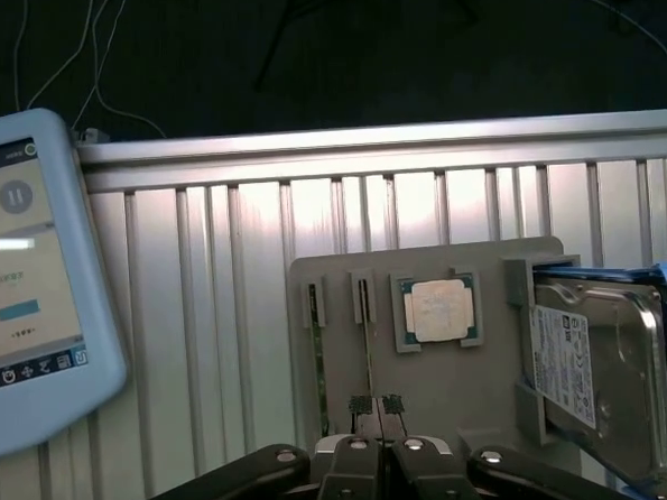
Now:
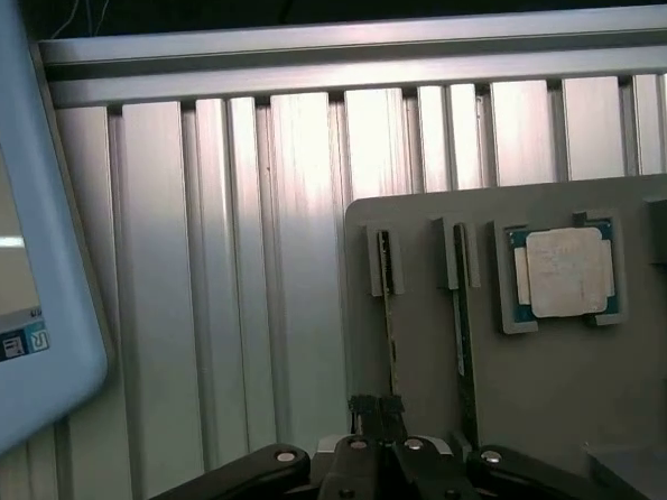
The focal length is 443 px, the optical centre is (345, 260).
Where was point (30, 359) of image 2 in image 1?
[75, 370]
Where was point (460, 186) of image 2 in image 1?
[372, 244]
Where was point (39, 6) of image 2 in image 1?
[53, 43]
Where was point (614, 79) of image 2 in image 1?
[482, 170]
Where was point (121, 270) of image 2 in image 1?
[134, 307]
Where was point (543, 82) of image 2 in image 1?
[431, 173]
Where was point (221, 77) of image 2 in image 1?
[204, 171]
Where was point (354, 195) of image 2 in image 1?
[296, 253]
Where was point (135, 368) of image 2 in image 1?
[144, 375]
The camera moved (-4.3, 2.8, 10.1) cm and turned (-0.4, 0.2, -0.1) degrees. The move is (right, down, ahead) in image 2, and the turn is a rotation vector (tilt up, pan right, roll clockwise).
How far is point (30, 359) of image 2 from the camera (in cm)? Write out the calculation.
In image 1: (75, 370)
Lens distortion: small
With the camera's turn undone = (75, 370) rotated by (0.4, -0.2, 0.1) degrees = (73, 366)
Parallax in x = 73 - 30 = 43 px
Pixels from centre = 73 - 345 = -272 px
Depth = (focal length · move right - pixels from centre · move ahead) / parallax = (443 · (-4.3) - (-272) · 10.1) / 43 = (-1904.9 - (-2747.2)) / 43 = 842.3 / 43 = 19.6 cm
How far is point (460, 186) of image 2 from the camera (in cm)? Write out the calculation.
In image 1: (372, 244)
Lens distortion: small
With the camera's turn undone = (372, 244) rotated by (0.4, -0.2, 0.1) degrees = (370, 241)
Parallax in x = 370 - 460 = -90 px
Pixels from centre = 370 - 345 = 25 px
Depth = (focal length · move right - pixels from centre · move ahead) / parallax = (443 · (-4.3) - 25 · 10.1) / (-90) = (-1904.9 - 252.5) / (-90) = -2157.4 / (-90) = 24.0 cm
